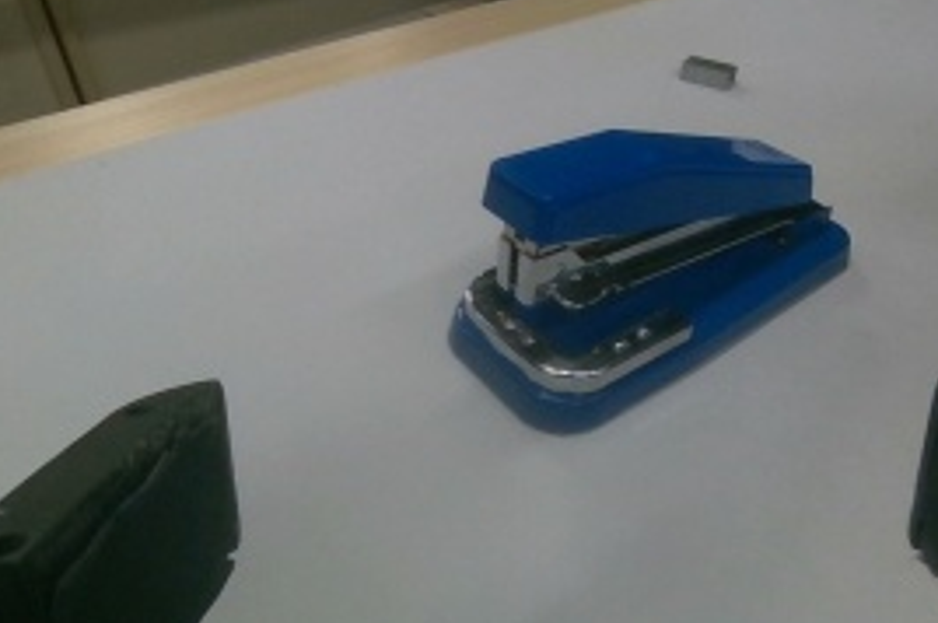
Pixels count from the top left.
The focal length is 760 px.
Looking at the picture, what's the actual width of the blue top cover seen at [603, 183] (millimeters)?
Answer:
25 millimeters
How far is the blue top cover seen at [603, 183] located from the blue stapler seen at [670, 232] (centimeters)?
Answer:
4.0 centimeters
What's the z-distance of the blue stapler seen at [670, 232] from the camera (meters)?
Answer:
0.213 meters
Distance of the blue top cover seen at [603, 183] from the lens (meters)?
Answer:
0.180 meters
